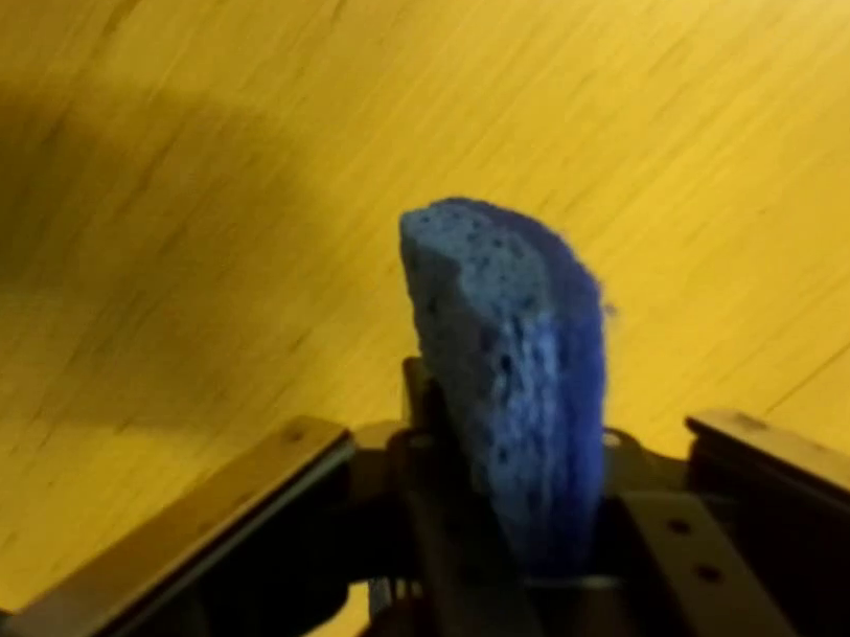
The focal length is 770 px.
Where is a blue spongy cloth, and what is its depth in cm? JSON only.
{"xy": [527, 406], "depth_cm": 10.2}
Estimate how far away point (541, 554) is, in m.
0.101
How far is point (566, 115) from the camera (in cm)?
21.5
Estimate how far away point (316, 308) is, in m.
0.244
